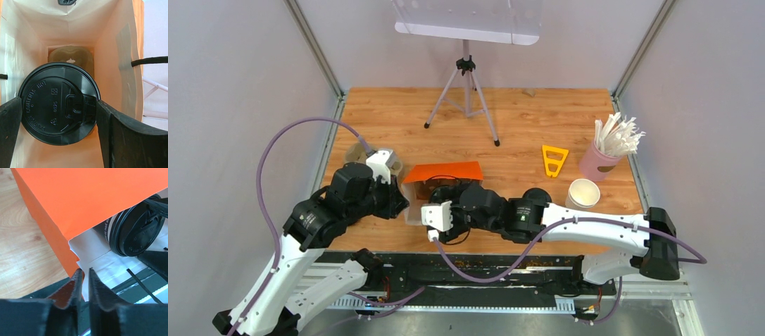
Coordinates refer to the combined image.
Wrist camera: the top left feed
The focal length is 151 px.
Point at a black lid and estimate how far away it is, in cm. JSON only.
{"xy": [57, 101], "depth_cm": 14.9}
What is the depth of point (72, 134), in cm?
14.8
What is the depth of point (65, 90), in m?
0.148
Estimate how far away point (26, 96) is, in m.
0.148
